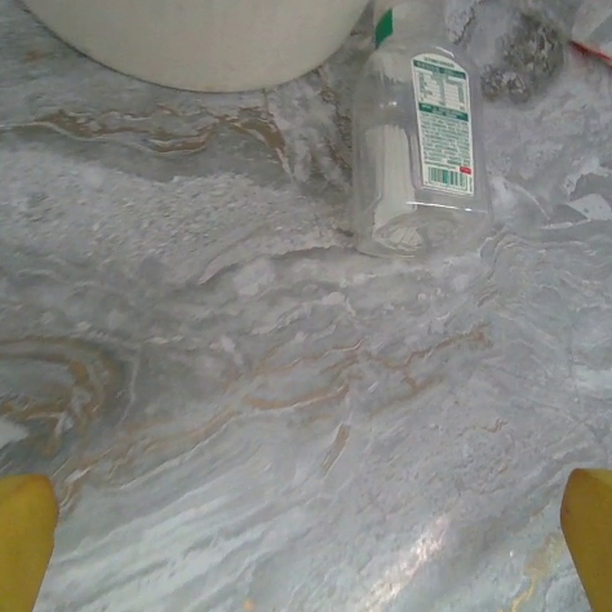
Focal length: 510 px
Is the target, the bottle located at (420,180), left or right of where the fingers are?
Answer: right
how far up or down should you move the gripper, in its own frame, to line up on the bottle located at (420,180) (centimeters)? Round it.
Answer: up 3 cm
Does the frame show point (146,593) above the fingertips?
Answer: no
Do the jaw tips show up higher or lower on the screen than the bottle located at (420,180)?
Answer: lower
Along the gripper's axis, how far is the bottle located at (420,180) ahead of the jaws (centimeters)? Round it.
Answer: about 16 cm
